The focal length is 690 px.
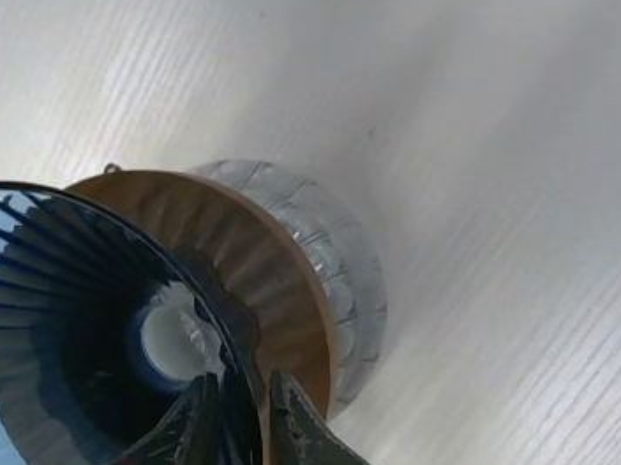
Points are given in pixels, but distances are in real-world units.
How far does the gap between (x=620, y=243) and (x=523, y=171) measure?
4.2cm

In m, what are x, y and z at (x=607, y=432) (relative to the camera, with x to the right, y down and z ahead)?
(0.109, 0.073, 0.254)

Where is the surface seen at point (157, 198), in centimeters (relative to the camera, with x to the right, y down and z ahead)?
(-3.8, -0.8, 17.0)

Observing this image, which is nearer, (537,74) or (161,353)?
(161,353)

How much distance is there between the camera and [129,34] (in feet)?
0.92

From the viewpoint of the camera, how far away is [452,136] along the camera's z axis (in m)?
0.26

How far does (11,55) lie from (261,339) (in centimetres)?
20.0

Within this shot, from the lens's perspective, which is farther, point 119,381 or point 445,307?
point 445,307

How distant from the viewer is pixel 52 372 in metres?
0.17

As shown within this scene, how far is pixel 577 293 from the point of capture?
0.827ft

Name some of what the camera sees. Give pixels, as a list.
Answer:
- ring (244, 263)

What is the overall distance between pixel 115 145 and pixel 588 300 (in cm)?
19.3

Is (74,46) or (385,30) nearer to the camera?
(385,30)

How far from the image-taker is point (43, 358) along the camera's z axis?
17.1 cm

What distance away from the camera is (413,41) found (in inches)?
10.12

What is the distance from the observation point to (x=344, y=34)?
262 millimetres

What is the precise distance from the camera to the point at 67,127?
0.29 m

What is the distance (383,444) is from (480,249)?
0.283 ft
